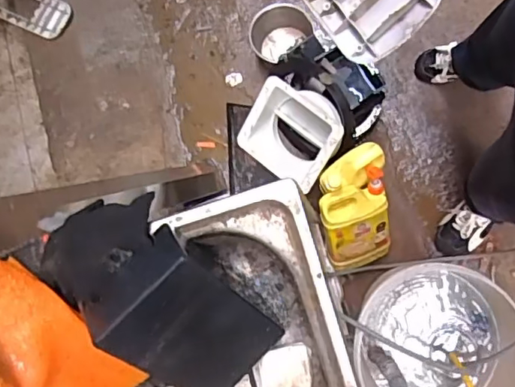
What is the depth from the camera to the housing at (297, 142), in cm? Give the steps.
Edge pixels: (251, 107), (334, 158)
Actual size across the view ≈ 21.0 cm
Apparent size = √((334 − 251)² + (158 − 107)²) = 97 px
Focal length ≈ 540 px
Distance from the camera = focal length × actual size ÷ apparent size = 540 × 21.0 ÷ 97 = 116.9 cm
